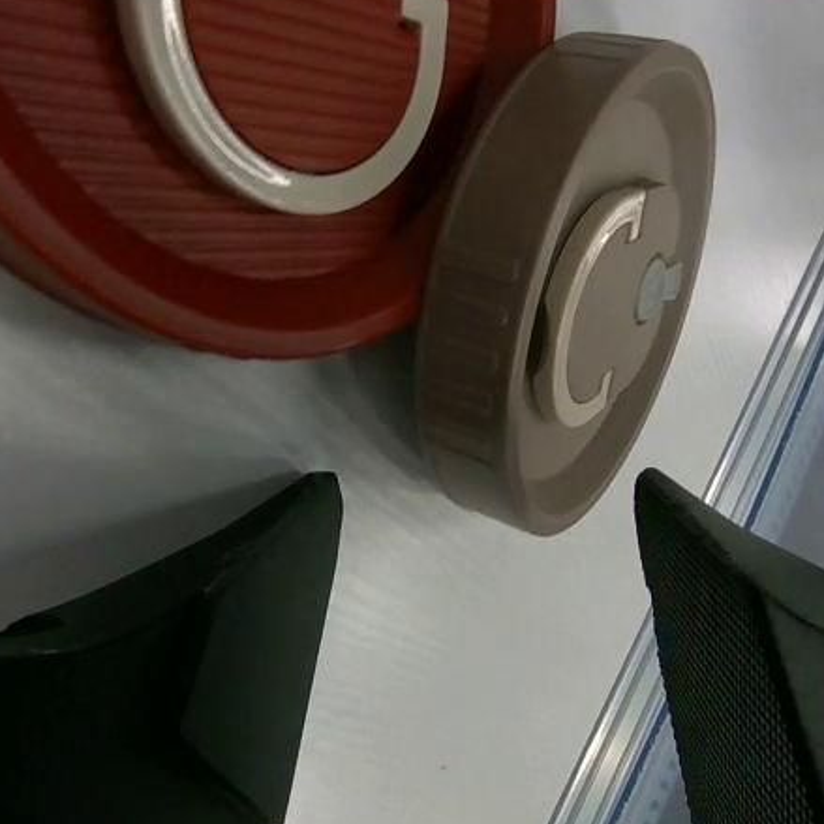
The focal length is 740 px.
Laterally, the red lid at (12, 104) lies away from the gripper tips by 5 centimetres to the left.
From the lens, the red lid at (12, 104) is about 8 centimetres away.
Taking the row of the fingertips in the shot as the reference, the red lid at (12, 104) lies above it.
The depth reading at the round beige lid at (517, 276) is 13 centimetres.
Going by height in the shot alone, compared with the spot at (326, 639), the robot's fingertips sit higher.
